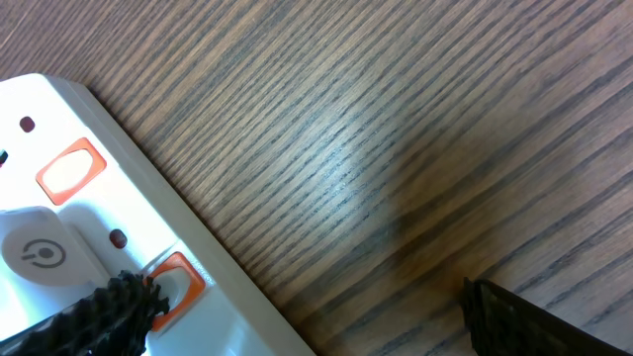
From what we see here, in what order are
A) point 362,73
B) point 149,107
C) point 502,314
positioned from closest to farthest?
point 502,314, point 362,73, point 149,107

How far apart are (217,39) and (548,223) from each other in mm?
129

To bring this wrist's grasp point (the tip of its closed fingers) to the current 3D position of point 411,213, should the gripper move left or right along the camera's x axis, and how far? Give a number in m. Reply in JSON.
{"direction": "right", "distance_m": 0.032}

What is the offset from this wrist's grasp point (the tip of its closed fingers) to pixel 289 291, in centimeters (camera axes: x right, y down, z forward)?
(-0.9, 0.6, 2.0)

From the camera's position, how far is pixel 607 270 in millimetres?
92

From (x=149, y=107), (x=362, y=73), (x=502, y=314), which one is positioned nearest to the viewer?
(x=502, y=314)

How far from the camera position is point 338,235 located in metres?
0.111

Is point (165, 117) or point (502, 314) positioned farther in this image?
point (165, 117)

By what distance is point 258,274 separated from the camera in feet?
0.387

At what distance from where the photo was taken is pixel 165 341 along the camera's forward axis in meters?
0.100

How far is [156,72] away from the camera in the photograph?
128mm

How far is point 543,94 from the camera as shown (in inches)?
3.75

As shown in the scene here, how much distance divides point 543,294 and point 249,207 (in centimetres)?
9.9

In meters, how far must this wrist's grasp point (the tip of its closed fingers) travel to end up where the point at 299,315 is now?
0.025

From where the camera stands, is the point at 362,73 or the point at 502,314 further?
the point at 362,73

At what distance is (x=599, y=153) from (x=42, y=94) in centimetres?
18.2

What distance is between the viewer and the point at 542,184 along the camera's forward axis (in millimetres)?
96

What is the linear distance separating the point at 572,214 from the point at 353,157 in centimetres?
6.7

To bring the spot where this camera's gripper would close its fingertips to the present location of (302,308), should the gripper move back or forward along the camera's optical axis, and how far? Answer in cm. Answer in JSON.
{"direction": "forward", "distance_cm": 1.9}

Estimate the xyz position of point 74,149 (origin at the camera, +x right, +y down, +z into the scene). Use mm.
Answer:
(-83, -9, 110)

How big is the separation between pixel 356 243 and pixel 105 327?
73 millimetres

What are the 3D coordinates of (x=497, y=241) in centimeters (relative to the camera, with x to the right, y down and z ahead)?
(5.7, 2.0, 9.9)

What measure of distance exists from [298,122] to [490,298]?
0.079 m

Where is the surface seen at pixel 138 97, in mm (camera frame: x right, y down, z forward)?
(-71, -32, 130)

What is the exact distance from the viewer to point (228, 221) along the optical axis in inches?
4.76

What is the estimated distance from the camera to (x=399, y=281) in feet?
0.347

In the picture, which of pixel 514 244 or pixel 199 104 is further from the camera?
pixel 199 104
